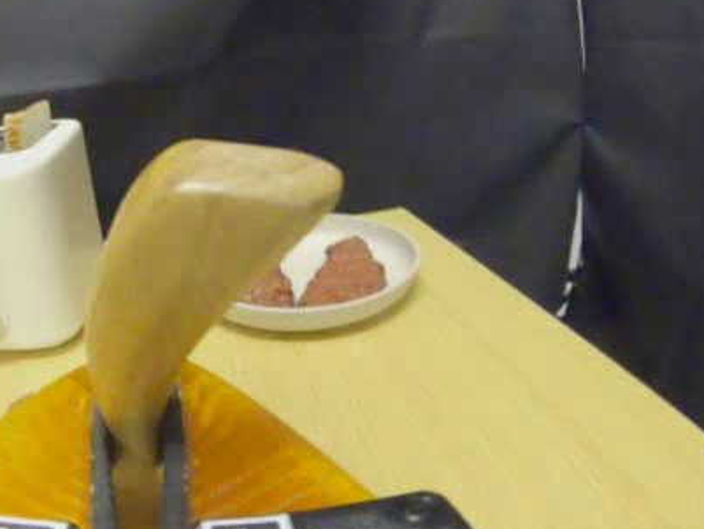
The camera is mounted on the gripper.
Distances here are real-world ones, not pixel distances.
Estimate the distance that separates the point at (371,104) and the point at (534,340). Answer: 18.3 inches.
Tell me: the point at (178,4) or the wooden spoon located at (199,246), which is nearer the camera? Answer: The wooden spoon located at (199,246).
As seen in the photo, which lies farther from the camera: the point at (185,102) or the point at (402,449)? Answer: The point at (185,102).
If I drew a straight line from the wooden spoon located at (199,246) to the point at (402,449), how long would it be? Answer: 9.6 inches.
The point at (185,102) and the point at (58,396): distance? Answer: 23.9 inches.
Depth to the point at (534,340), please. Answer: 15.2 inches.
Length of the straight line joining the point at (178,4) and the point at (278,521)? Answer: 26.4 inches.
